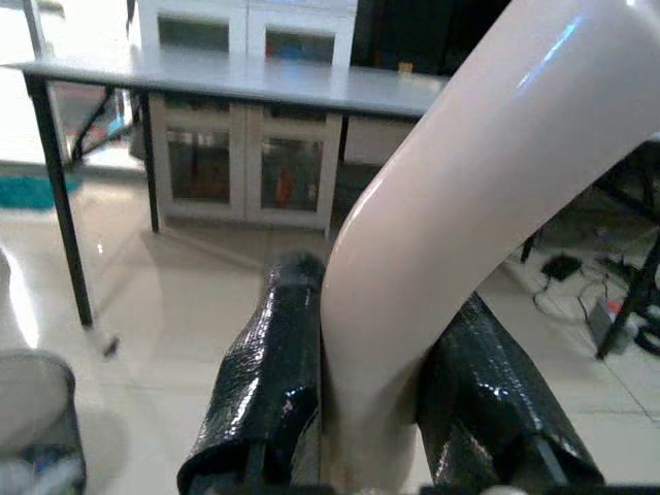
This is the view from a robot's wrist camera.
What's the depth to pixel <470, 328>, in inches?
2.5 inches
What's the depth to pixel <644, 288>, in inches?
40.1 inches
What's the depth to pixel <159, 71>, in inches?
35.2 inches
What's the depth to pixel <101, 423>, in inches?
33.0 inches
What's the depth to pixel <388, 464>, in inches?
3.0 inches
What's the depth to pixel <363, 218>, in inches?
2.5 inches
